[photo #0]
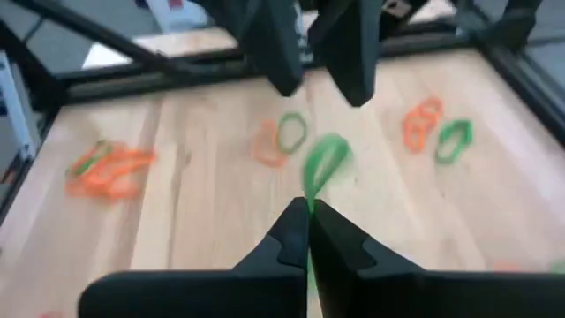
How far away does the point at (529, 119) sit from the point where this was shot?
About 387 millimeters.
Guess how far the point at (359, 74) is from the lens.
About 116 millimeters.
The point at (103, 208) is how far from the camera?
About 366 millimeters.
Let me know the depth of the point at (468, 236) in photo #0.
About 305 millimeters.
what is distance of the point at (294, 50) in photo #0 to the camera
About 98 millimeters.
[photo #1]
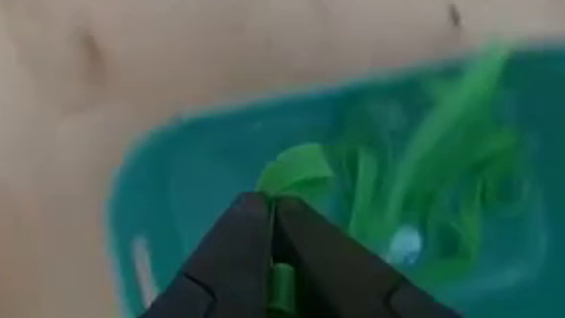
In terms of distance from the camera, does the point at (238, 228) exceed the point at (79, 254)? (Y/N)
N.
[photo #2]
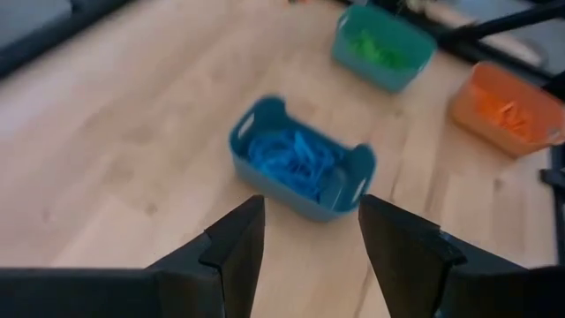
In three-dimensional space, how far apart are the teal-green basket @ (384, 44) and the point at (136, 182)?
About 449 millimeters.
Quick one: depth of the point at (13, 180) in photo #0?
About 403 millimeters.
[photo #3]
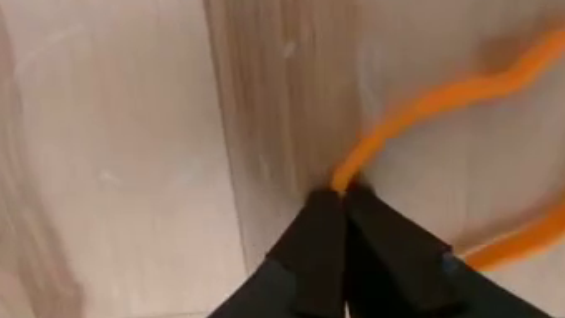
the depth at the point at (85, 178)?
About 101 millimeters.
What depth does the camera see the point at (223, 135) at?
About 98 millimeters.
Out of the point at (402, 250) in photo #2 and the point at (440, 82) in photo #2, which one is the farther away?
The point at (440, 82) in photo #2.
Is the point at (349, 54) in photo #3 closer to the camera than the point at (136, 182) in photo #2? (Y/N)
Y.
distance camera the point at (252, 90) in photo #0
About 473 millimeters.
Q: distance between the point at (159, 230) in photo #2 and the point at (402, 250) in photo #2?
About 278 millimeters.
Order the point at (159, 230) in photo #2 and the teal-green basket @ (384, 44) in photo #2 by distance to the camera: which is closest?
The point at (159, 230) in photo #2.
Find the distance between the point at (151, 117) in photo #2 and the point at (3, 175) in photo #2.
About 156 millimeters.
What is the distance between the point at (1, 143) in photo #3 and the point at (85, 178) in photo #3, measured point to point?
About 16 millimeters.
